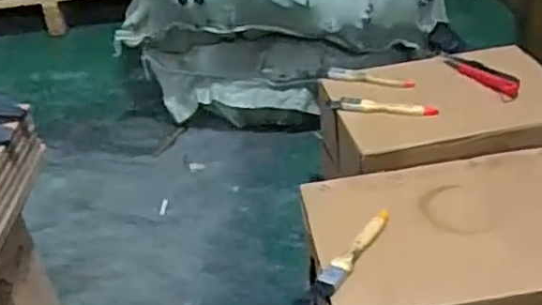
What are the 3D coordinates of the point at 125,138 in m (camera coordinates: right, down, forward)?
(-0.315, -0.030, 1.417)

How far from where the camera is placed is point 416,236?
74.5 centimetres

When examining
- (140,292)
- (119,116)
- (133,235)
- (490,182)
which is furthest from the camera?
(119,116)

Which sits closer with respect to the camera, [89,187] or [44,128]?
[89,187]

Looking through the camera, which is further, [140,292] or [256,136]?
[256,136]

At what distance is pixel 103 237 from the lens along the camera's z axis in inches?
44.58

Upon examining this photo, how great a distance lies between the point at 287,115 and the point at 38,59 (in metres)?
0.797

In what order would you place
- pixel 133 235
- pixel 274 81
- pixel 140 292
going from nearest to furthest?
pixel 140 292, pixel 133 235, pixel 274 81

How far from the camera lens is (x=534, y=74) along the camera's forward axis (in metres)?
0.963

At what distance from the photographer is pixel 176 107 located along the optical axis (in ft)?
4.667

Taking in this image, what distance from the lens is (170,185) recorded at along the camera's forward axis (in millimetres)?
1281

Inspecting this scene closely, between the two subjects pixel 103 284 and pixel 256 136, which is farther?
pixel 256 136

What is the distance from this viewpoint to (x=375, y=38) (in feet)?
4.064

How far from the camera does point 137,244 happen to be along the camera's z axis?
1128mm

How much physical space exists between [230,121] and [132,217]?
0.347m

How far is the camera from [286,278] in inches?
40.41

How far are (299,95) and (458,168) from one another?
1.823 feet

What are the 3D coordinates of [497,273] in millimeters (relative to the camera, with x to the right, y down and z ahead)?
(248, 132, 705)

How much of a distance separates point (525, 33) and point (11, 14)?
1.386m

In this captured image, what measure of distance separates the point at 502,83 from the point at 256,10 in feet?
1.590

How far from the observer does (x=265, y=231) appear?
1145mm

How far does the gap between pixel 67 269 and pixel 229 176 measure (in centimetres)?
37.5

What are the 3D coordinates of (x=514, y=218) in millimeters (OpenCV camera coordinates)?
(277, 75, 734)
